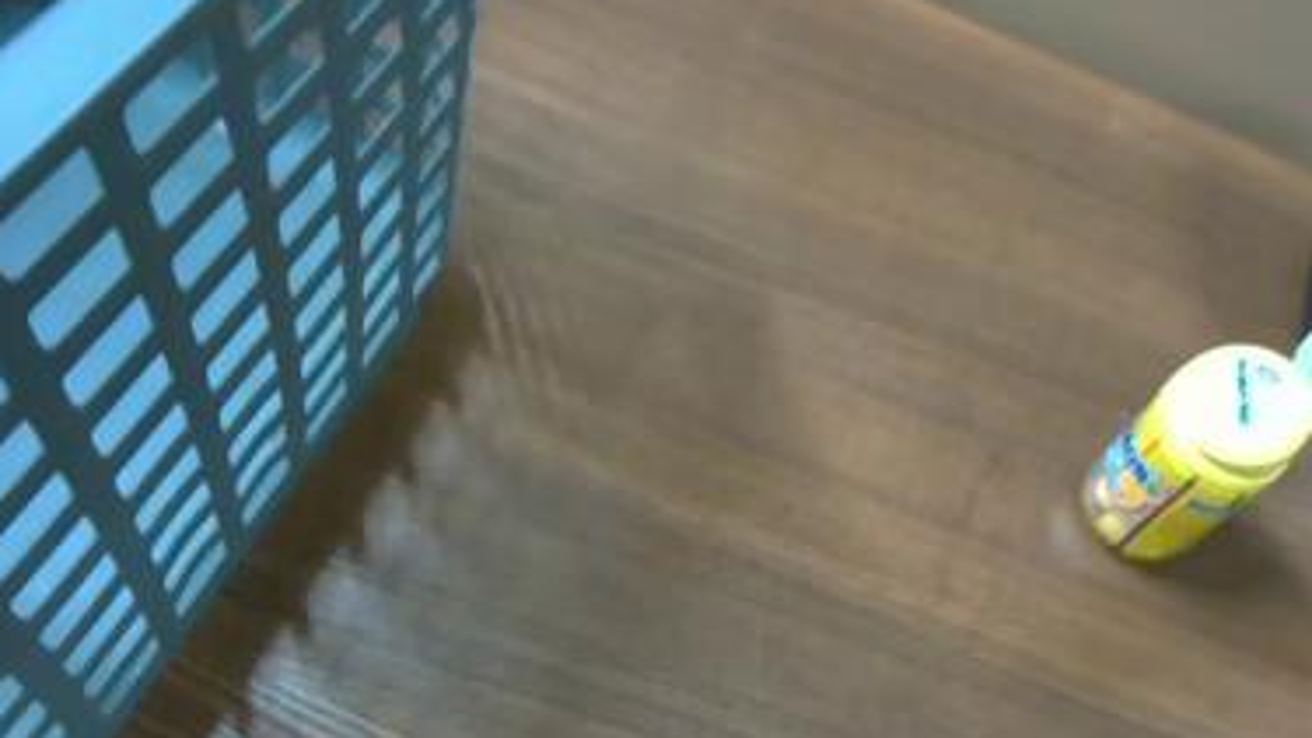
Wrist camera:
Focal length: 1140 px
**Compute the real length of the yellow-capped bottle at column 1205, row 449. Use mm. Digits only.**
107

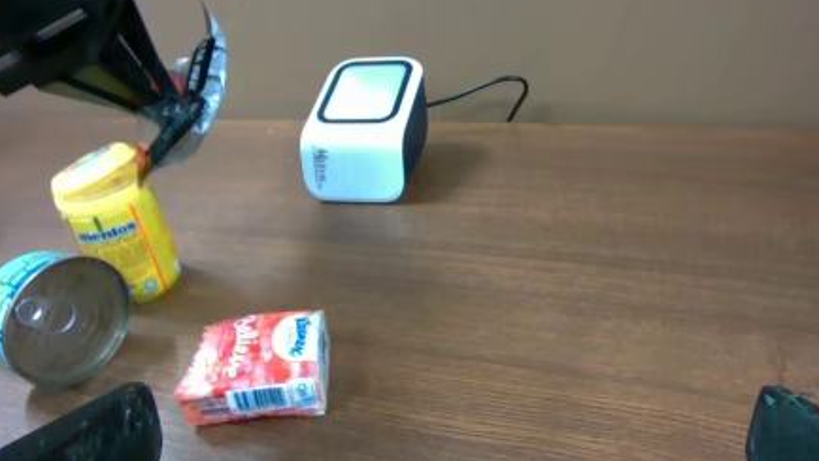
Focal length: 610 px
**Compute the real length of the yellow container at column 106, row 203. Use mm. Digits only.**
102

